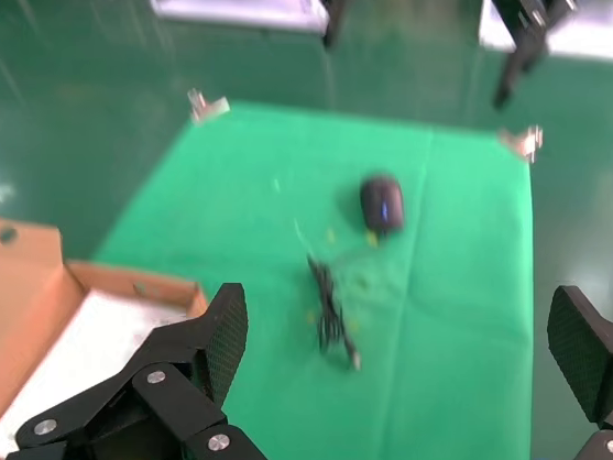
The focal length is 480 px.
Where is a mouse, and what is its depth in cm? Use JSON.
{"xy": [383, 201], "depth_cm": 61.6}
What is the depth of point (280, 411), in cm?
49.5
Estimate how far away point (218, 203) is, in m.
0.657
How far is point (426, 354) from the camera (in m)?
0.530
